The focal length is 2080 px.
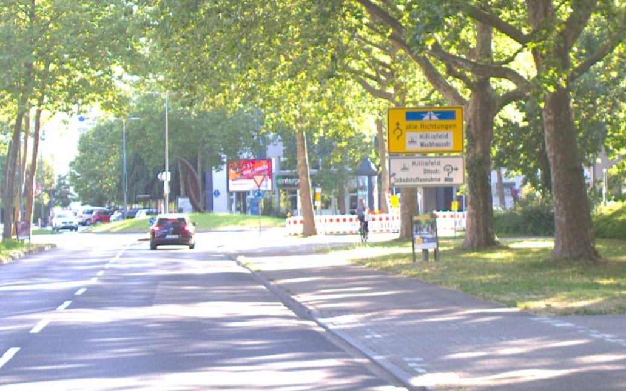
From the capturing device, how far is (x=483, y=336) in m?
26.9

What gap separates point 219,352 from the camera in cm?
2449

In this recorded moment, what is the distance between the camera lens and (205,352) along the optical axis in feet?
80.2

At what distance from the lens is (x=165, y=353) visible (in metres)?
24.3

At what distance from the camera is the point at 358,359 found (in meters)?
23.6

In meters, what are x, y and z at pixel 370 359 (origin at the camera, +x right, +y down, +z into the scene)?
(0.67, 1.88, 24.03)

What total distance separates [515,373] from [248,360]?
12.4 ft

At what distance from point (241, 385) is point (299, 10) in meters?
34.4

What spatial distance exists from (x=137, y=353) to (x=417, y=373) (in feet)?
13.9

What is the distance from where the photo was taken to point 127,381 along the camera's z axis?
20.3 m

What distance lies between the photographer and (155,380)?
2025cm

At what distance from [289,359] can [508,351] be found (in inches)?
98.9

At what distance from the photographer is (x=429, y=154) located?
51466 mm

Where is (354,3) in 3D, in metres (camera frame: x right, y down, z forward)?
(0.91, -4.22, 46.30)

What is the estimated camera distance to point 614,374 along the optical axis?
20556 mm

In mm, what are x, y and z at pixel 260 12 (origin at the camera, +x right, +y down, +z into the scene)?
(-1297, -4527, 51714)
